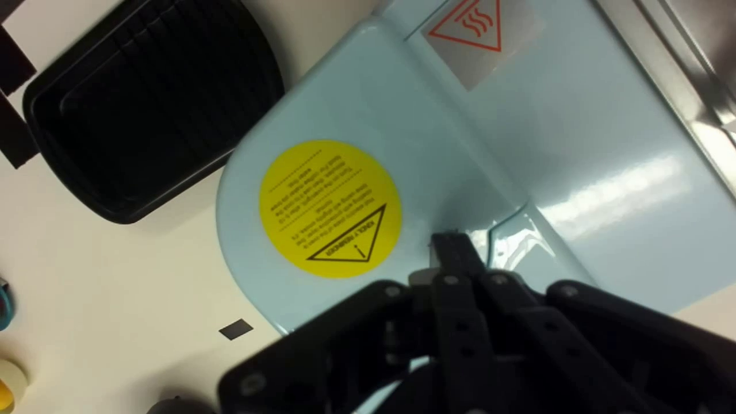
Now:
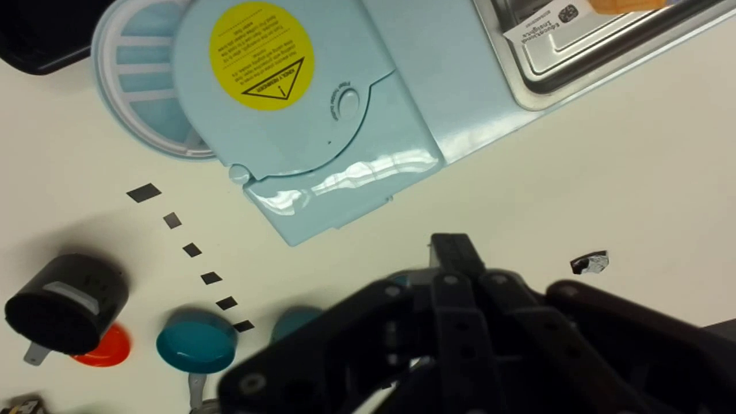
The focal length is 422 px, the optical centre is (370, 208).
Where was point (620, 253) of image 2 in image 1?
out of view
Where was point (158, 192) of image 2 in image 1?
[250, 327]
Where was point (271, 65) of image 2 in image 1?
[342, 219]
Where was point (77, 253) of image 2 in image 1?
[177, 397]
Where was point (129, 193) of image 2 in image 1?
[221, 331]
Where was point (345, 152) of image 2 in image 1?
hidden
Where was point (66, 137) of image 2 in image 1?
[159, 279]
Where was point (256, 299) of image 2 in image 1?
out of view
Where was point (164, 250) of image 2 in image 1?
hidden
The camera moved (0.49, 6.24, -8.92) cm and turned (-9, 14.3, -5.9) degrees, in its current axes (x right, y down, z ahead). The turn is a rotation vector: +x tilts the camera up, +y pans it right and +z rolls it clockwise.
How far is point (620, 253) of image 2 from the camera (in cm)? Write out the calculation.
In image 1: out of view, so can't triangulate
Depth by eye ~ 59.8 cm
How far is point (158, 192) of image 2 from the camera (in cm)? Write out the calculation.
In image 1: (250, 327)
Lens distortion: small
Without the rotation = (250, 327) rotated by (9, -14.3, 5.9) degrees = (121, 247)
Shift in y = 247 - 192 = 55 px
Pixels from centre = 247 - 208 = 39 px
Depth = (focal length * move down - pixels from centre * move ahead) / shift = (422 * 6.24 - 39 * (-8.92)) / 55 = (2633.28 - (-347.88)) / 55 = 2981.16 / 55 = 54.2 cm
